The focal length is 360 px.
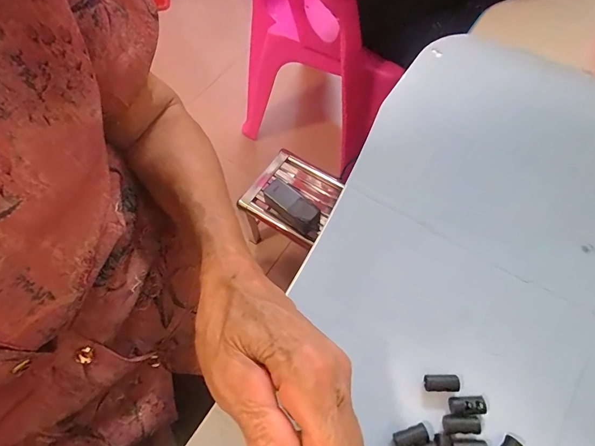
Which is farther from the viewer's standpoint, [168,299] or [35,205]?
[168,299]

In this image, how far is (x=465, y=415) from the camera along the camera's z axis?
0.203 m

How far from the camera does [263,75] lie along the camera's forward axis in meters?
1.015

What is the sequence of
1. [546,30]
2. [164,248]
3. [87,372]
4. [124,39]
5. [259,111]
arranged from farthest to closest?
[259,111] > [546,30] > [164,248] > [87,372] > [124,39]

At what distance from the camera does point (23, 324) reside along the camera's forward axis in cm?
19.6

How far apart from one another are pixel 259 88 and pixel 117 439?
0.956 metres

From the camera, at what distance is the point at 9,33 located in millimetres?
152

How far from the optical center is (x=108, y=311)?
28.2cm

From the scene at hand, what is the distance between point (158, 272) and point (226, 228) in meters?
0.130

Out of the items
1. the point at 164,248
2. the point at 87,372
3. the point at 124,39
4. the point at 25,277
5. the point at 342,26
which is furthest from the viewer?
the point at 342,26

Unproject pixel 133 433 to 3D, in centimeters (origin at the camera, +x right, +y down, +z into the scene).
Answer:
(-13.4, 17.1, 30.2)

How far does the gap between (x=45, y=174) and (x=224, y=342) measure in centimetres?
11.9

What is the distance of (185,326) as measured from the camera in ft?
1.142

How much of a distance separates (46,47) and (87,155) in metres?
0.053

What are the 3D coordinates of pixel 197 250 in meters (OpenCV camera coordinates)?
(-0.099, 0.027, 0.360)

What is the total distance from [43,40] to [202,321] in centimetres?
15.1

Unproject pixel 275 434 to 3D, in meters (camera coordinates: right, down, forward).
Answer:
(-0.009, 0.087, 0.154)

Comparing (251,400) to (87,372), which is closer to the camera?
(251,400)

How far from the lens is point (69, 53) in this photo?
166mm

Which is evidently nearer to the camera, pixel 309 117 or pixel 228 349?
pixel 228 349

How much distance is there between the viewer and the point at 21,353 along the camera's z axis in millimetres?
208

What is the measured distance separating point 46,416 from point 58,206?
0.174 m

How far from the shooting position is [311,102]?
1178 millimetres
